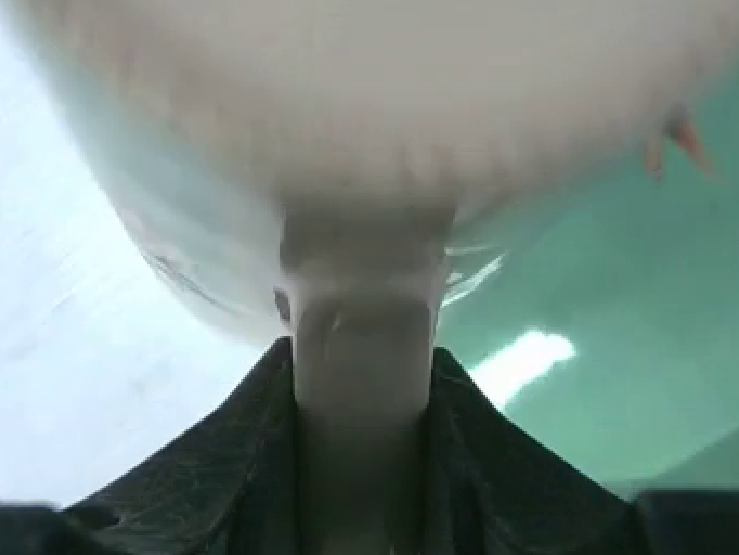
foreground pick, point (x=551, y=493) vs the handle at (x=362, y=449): Point (x=551, y=493).
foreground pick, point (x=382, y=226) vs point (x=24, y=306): Point (x=382, y=226).
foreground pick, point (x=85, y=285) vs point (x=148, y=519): Point (x=148, y=519).
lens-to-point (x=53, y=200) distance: 0.255 m.
